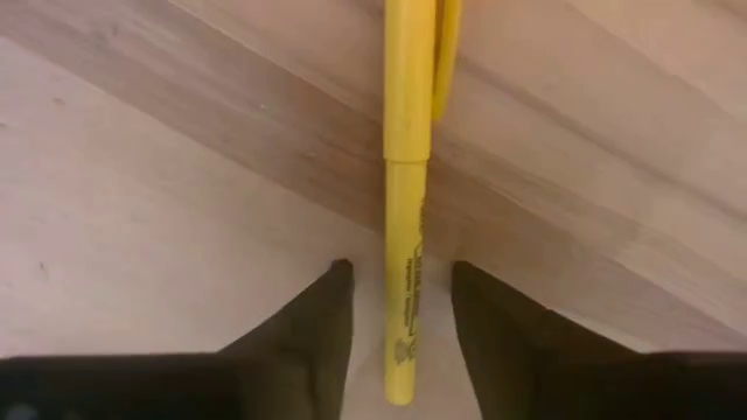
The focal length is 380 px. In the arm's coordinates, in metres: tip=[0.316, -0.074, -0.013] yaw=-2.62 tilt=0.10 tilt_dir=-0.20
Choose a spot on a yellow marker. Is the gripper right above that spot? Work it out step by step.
Yellow marker: at (416, 89)
Where the gripper would land: (405, 276)
Error right in the image ≈ 0.000 m
Error up in the image ≈ 0.051 m
Image right, in the arm's axes = (cos(yaw), sin(yaw)) = (cos(-2.62), sin(-2.62)) = (-0.867, -0.498)
Image up, in the arm's axes = (-sin(yaw), cos(yaw)) = (0.498, -0.867)
Move = error right × image right + error up × image up = 0.000 × (-0.867, -0.498) + 0.051 × (0.498, -0.867) = (0.025, -0.044) m
Target = tip + move = (0.316, -0.074) + (0.025, -0.044) = (0.341, -0.118) m
Distance to move = √(0.025² + (-0.044)²) = 0.051 m
Lined up (within 0.02 m)? 0.051 ≥ 0.02, so no
